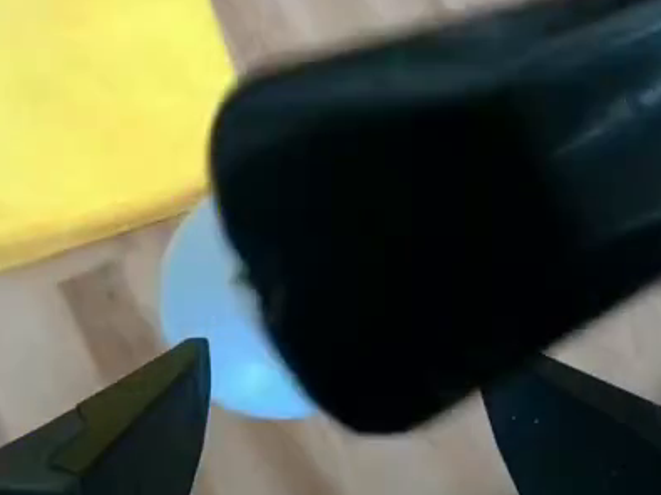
Compare the depth of the point at (x=106, y=433) and the point at (x=275, y=12). Which is farther? Answer in JSON. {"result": "point at (x=275, y=12)"}
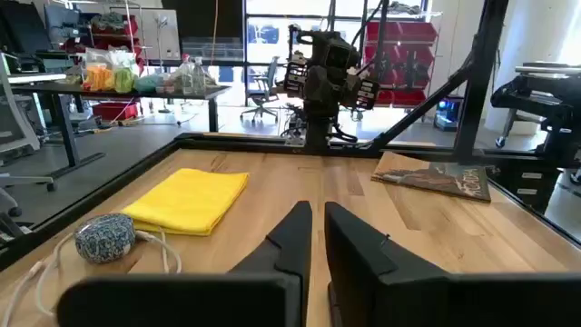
Compare the depth of the point at (x=93, y=183) and the point at (x=66, y=64). Which is farther? Answer in JSON. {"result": "point at (x=66, y=64)"}
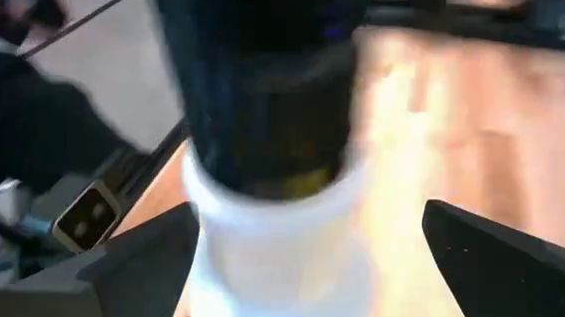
Compare the depth of the point at (x=502, y=232) and the point at (x=415, y=44). Which is farther? Answer in JSON. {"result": "point at (x=415, y=44)"}
